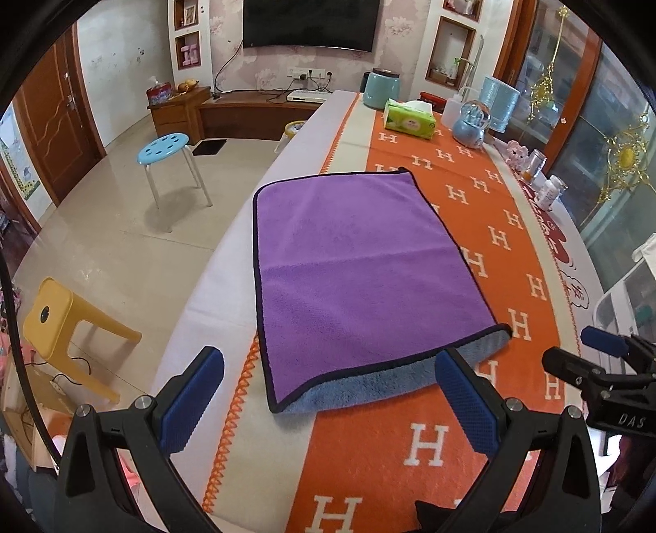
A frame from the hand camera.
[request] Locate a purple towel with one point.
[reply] (361,279)
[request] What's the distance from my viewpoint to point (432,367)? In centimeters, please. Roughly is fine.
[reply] Approximately 23cm.
